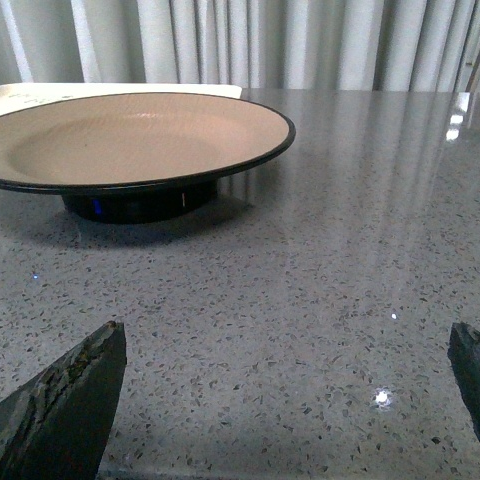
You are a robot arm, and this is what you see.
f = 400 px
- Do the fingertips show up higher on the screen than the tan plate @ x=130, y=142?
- No.
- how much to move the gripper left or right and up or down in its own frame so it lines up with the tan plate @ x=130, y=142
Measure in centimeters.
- The gripper should go 10.9 cm left and 2.4 cm down.
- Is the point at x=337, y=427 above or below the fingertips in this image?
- The point at x=337, y=427 appears below the fingertips in the image.
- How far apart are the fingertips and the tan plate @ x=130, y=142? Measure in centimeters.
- 28.4 cm away.
